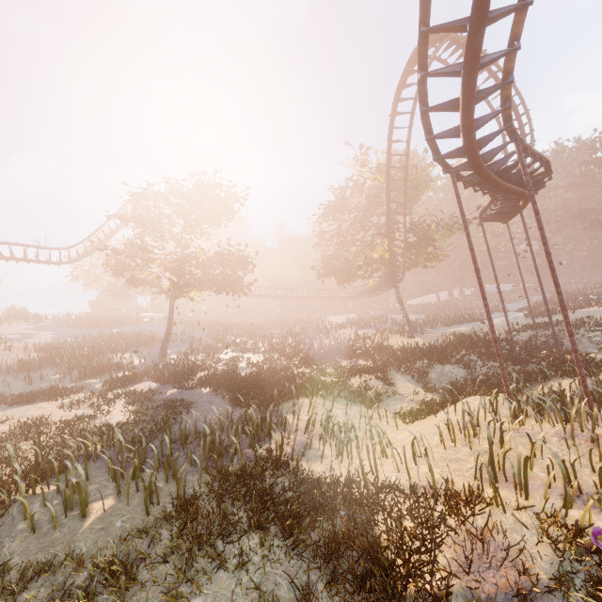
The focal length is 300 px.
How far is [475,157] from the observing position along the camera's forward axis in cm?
938

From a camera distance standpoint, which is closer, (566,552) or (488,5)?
(566,552)

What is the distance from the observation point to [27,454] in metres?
11.0

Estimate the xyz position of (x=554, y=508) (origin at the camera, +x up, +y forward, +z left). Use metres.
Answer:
(-3.70, 5.37, -4.52)

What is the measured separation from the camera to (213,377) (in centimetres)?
1975

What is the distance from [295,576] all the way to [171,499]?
3736 mm

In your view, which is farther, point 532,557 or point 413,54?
point 413,54

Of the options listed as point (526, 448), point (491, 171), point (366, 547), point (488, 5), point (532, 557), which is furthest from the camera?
point (491, 171)

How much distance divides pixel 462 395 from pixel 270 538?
11.0 m

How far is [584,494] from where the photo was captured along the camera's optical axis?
6418 millimetres

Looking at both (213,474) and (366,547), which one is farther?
(213,474)

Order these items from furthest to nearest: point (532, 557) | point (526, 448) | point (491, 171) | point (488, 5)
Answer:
point (491, 171), point (526, 448), point (488, 5), point (532, 557)

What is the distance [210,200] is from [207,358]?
1357cm

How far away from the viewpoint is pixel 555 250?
7881 cm

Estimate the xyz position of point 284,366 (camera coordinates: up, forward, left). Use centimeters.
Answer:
(-485, 2231, 122)

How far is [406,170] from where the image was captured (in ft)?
75.3

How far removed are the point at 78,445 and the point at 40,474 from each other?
5.35 feet

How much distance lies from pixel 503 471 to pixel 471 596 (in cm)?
359

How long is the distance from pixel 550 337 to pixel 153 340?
36305 millimetres

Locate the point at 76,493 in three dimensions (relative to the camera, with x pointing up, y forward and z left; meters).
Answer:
(-5.27, 8.24, 6.14)

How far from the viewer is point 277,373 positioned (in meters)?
20.5

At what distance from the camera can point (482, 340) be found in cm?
2073

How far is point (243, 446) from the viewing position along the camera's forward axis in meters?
10.2
